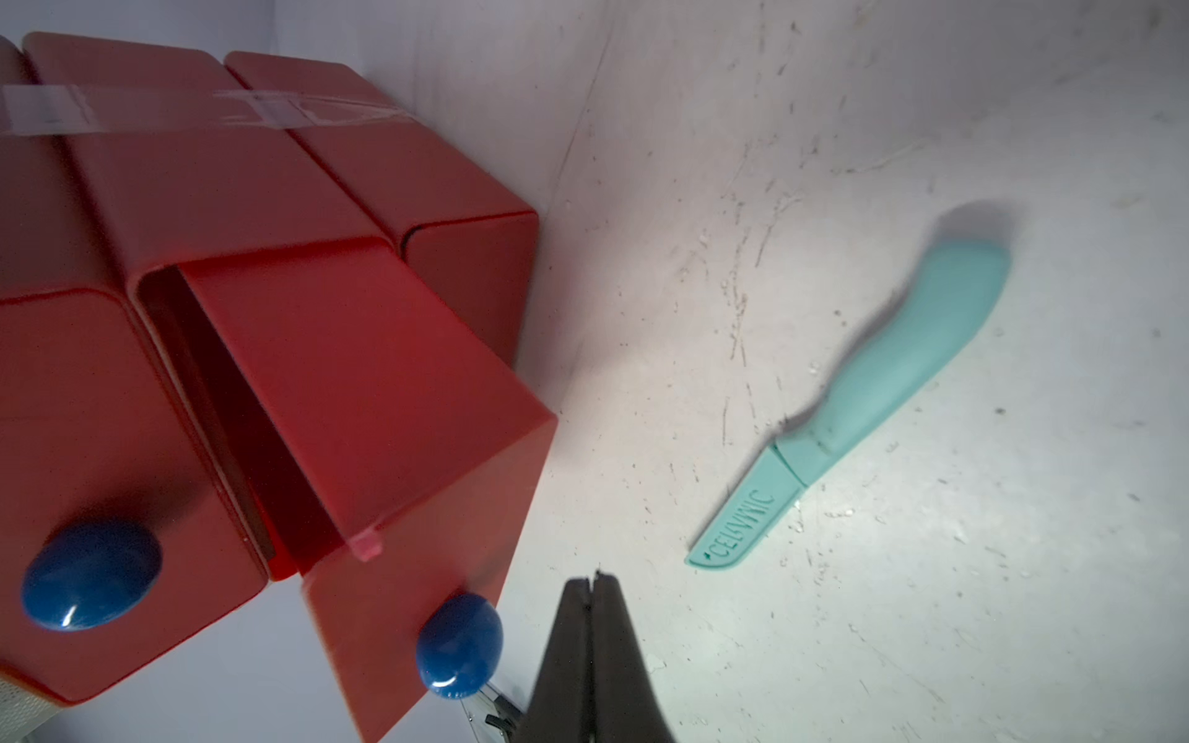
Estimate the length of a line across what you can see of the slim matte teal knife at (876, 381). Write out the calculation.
True size ≈ 15.6 cm
Edge pixels: (722, 568), (992, 243)
Apparent size = √((992 − 722)² + (568 − 243)²) = 423 px
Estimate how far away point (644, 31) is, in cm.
14.9
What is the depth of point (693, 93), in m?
0.144
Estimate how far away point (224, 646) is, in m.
0.538
